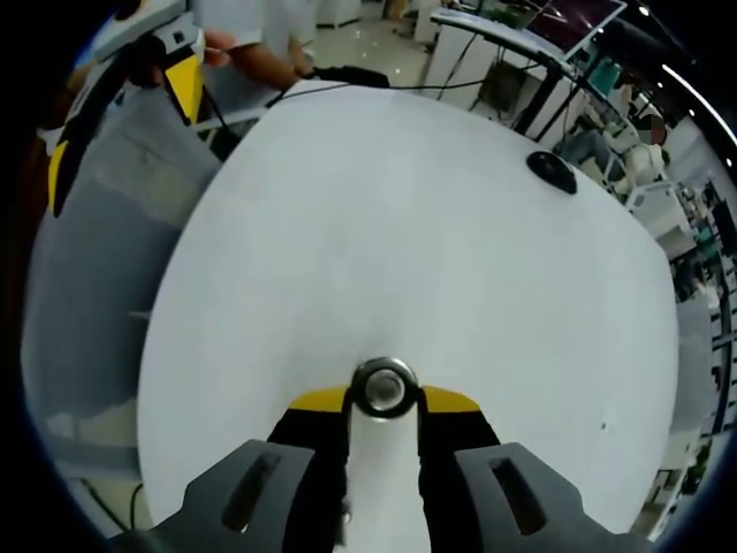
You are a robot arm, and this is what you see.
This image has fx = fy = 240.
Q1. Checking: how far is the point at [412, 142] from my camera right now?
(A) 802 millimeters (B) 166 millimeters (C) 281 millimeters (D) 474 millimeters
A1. (C)

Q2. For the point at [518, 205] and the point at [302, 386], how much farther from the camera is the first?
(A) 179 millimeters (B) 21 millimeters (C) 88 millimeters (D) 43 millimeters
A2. (C)

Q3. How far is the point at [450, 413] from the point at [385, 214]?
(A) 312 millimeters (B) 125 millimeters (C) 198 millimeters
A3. (C)

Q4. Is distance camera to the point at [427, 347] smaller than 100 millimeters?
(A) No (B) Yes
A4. (A)

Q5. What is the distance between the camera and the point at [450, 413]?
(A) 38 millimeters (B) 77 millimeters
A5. (B)

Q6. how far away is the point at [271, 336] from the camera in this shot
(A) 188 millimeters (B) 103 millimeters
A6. (A)

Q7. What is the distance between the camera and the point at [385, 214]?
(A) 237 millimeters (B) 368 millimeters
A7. (A)

